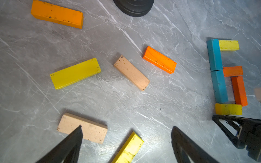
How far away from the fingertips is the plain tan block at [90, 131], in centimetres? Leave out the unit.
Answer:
11.9
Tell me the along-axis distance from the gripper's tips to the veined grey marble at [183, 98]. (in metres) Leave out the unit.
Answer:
0.142
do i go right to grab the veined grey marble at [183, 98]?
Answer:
Yes.
